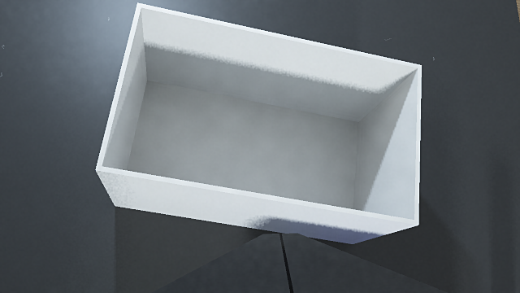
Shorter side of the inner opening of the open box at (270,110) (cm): 12.2
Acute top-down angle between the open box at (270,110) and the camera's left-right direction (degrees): 7
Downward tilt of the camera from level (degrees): 69
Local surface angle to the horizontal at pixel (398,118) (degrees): 90
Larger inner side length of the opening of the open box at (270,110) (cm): 21.8
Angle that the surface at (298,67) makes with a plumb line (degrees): 0
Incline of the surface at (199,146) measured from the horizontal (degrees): 0
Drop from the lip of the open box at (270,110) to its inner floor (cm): 12.4
